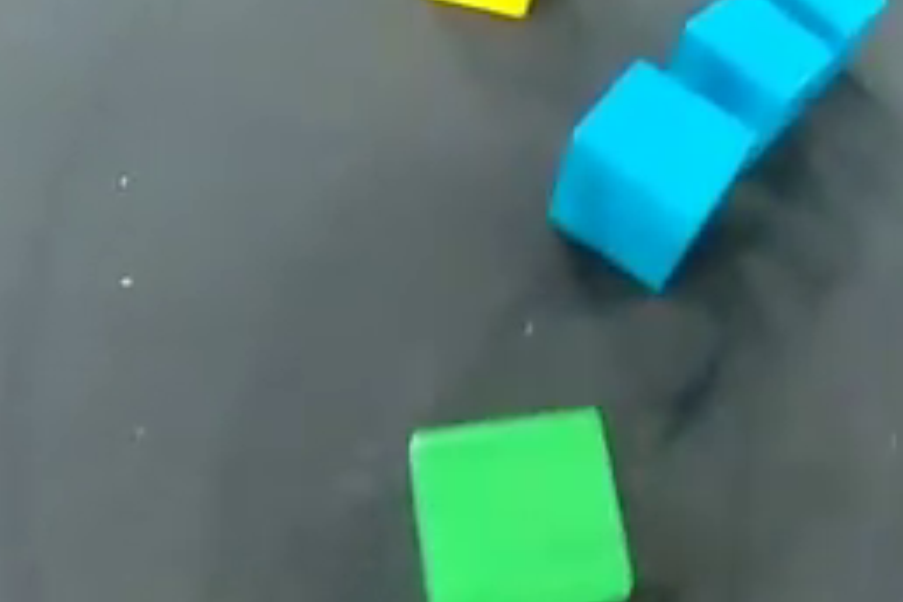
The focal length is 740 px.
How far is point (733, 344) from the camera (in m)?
0.157
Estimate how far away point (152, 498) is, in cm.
13.1
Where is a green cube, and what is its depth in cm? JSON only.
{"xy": [519, 519], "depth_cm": 10.9}
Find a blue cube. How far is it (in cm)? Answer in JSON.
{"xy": [652, 162], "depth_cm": 13.6}
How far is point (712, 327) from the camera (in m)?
0.158
